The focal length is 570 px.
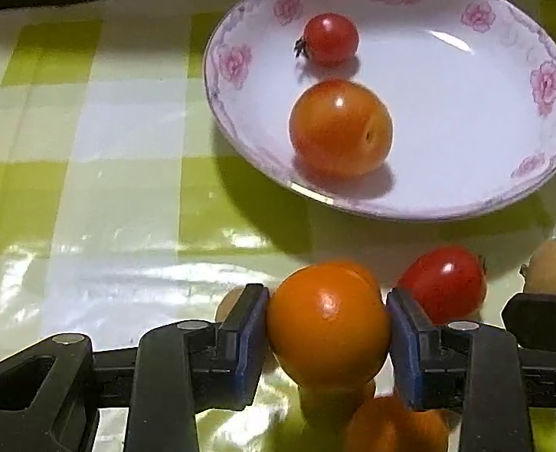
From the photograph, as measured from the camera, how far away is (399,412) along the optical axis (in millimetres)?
167

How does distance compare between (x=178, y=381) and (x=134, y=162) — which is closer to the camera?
(x=178, y=381)

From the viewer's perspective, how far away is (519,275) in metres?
0.227

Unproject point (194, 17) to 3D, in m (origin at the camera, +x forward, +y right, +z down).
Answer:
(0.325, -0.052, -0.124)

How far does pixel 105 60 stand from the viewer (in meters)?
0.306

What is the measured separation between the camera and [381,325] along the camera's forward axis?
0.135 meters

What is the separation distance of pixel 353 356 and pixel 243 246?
11.4 cm

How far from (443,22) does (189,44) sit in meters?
0.147

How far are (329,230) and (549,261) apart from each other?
0.102 metres

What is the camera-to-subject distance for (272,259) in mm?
235

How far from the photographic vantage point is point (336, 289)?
0.136 m

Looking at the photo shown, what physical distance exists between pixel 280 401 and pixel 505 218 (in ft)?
0.422

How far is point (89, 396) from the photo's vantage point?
9.5cm

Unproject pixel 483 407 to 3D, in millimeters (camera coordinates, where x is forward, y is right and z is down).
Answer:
(77, 29, 27)

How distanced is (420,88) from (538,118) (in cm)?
6.4

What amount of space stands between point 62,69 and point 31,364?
0.821 ft

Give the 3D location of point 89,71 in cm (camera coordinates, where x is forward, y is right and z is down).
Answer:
(30.0, -10.7, -8.4)

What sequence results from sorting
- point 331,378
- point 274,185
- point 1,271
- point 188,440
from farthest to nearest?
point 274,185 → point 1,271 → point 331,378 → point 188,440

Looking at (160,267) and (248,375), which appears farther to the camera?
(160,267)

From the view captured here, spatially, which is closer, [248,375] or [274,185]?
[248,375]

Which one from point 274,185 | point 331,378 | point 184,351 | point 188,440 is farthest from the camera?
point 274,185

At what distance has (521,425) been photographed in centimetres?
7.1

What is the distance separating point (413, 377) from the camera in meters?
0.107
